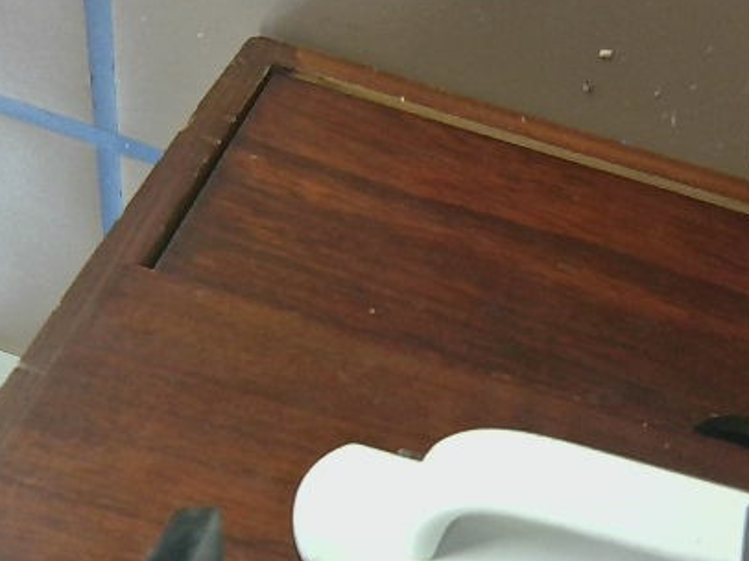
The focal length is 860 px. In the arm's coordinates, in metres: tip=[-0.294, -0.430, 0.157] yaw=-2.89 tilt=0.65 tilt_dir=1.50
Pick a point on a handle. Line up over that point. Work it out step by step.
Handle: at (554, 550)
Spot straight below the gripper: (480, 508)
Gap right in the picture: about 0.014 m
Gap up in the picture: about -0.006 m
Picture right, in the arm's axes = (cos(yaw), sin(yaw)) = (cos(-2.89), sin(-2.89)) = (-0.969, -0.249)
Picture up, in the arm's axes = (-sin(yaw), cos(yaw)) = (0.249, -0.969)
Move = gap right * picture right + gap up * picture up = 0.014 * (-0.969, -0.249) + (-0.006) * (0.249, -0.969) = (-0.015, 0.002) m
Goal = tip + move = (-0.294, -0.430) + (-0.015, 0.002) = (-0.309, -0.428) m
Length of the move = sqrt((-0.015)^2 + 0.002^2) = 0.015 m
Already lined up (within 0.02 m)? 0.015 < 0.02, so yes
